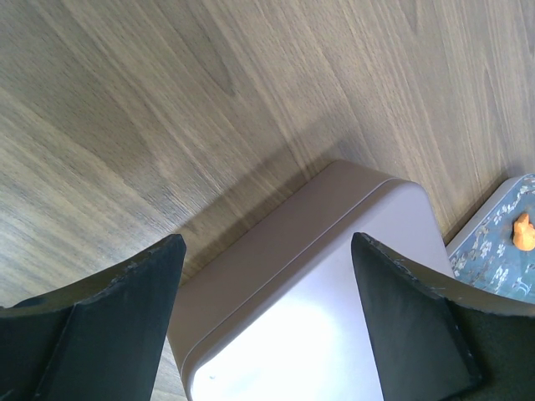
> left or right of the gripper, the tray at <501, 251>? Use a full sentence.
To grasp the tray at <501, 251>, the jaws have to slide right.
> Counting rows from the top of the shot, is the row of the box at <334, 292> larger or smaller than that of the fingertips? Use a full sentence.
The row number is larger for the box at <334, 292>.
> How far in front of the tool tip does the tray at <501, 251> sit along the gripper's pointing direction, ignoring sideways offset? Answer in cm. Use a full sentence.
The along-axis distance from the fingertips to the tray at <501, 251> works out to 14.2 centimetres.
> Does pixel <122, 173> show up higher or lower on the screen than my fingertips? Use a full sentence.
Pixel <122, 173> is higher in the image.
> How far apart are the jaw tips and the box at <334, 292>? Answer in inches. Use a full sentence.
The distance separating the box at <334, 292> from the fingertips is 2.5 inches.
